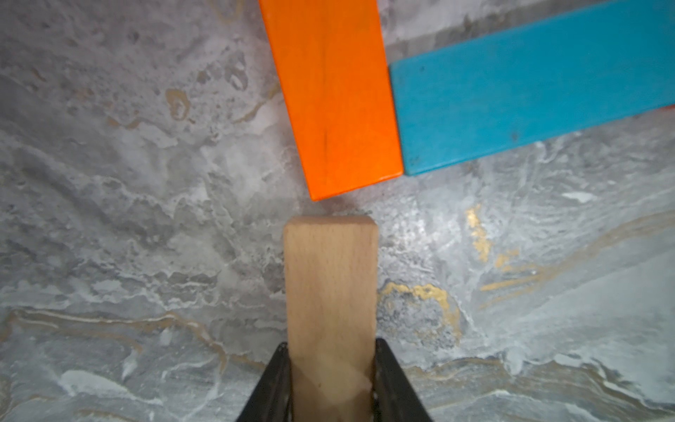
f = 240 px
Right now, the orange bar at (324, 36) is 99 millimetres from the gripper tips.
